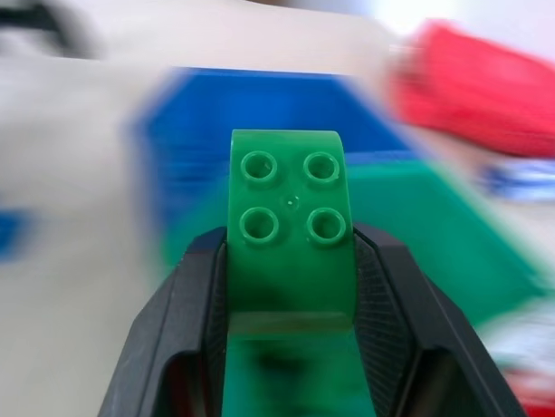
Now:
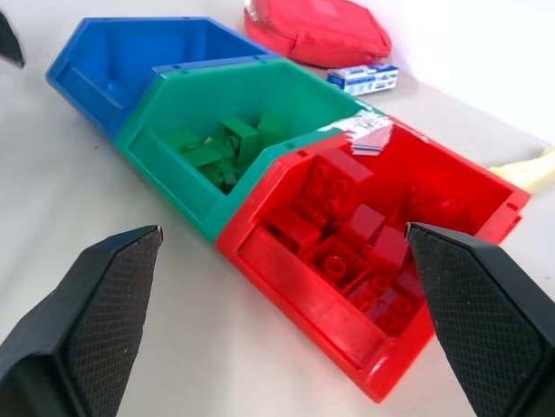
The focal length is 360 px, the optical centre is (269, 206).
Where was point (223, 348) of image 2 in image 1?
out of view
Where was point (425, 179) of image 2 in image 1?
out of view
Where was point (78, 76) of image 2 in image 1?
[149, 137]
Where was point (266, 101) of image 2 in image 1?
[386, 214]
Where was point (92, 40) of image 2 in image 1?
[182, 91]
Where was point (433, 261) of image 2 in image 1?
on the gripper
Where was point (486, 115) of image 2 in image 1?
out of view
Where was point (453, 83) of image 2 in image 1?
out of view
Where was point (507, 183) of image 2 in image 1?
out of view
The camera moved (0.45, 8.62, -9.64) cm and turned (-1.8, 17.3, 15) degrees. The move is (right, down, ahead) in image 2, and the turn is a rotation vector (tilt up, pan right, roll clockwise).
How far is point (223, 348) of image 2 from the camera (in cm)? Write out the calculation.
Match in image 1: out of view, so can't triangulate
Depth by eye: about 19.4 cm
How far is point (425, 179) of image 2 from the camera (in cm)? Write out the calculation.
Match in image 1: out of view, so can't triangulate
Depth by eye: about 27.9 cm
